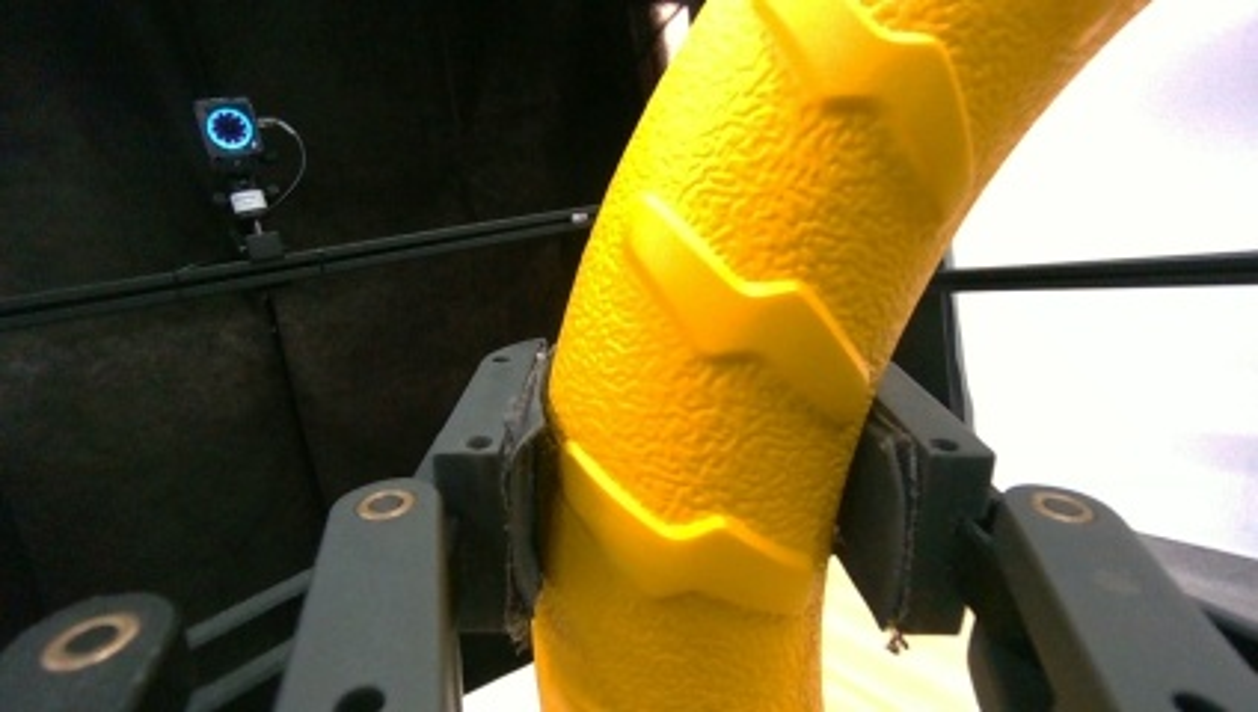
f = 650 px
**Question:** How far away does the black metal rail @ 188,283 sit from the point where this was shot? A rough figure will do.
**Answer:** 0.89m.

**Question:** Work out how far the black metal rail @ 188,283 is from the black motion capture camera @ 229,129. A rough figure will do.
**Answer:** 0.23m.

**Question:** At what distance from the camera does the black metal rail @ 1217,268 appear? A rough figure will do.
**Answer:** 0.83m.

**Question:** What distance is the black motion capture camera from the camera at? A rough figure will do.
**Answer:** 0.90m.

